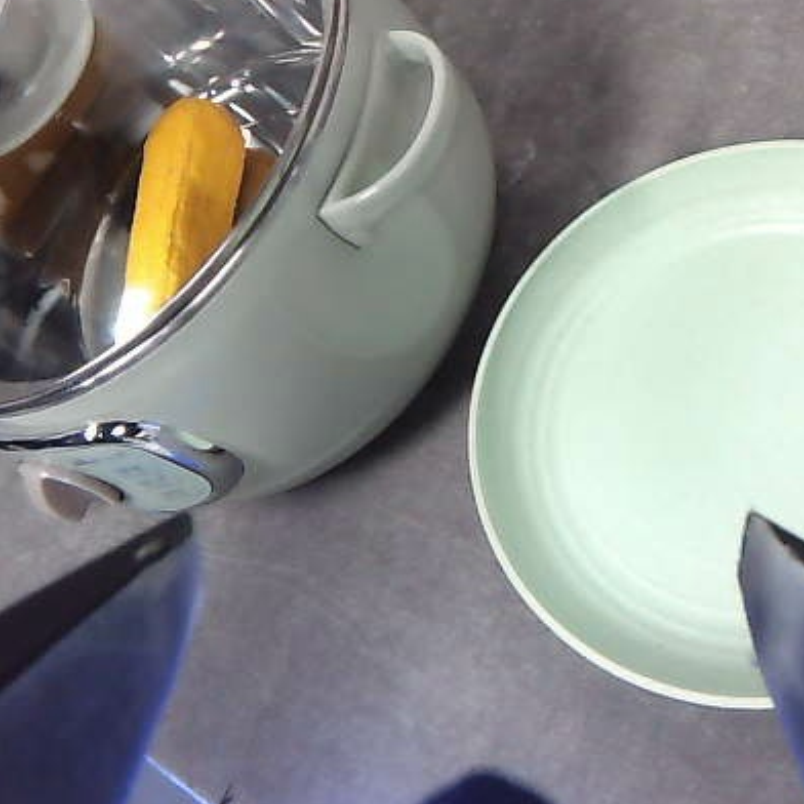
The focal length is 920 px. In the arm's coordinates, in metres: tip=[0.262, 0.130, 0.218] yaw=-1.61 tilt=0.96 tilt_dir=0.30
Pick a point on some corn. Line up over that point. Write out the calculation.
Corn: at (183, 197)
Spot straight below the gripper: (719, 717)
Gap right in the picture ≈ -0.192 m
Gap up in the picture ≈ 0.212 m
Picture right, in the arm's axes = (cos(yaw), sin(yaw)) = (cos(-1.61), sin(-1.61)) = (-0.039, -0.999)
Picture up, in the arm's axes = (-sin(yaw), cos(yaw)) = (0.999, -0.039)
Move = gap right · picture right + gap up · picture up = -0.192 · (-0.039, -0.999) + 0.212 · (0.999, -0.039) = (0.219, 0.184) m
Goal = tip + move = (0.262, 0.130) + (0.219, 0.184) = (0.481, 0.314) m
Length of the move = √(0.219² + 0.184²) = 0.286 m
Lined up before moving (within 0.02 m)? 0.286 ≥ 0.02, so no
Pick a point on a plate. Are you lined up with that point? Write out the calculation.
Plate: at (766, 403)
Spot straight below the gripper: (719, 717)
Gap right in the picture ≈ 0.026 m
Gap up in the picture ≈ 0.107 m
Picture right, in the arm's axes = (cos(yaw), sin(yaw)) = (cos(-1.61), sin(-1.61)) = (-0.039, -0.999)
Picture up, in the arm's axes = (-sin(yaw), cos(yaw)) = (0.999, -0.039)
Move = gap right · picture right + gap up · picture up = 0.026 · (-0.039, -0.999) + 0.107 · (0.999, -0.039) = (0.106, -0.030) m
Goal = tip + move = (0.262, 0.130) + (0.106, -0.030) = (0.368, 0.100) m
Length of the move = √(0.106² + (-0.030)²) = 0.110 m
Lined up (within 0.02 m)? 0.110 ≥ 0.02, so no
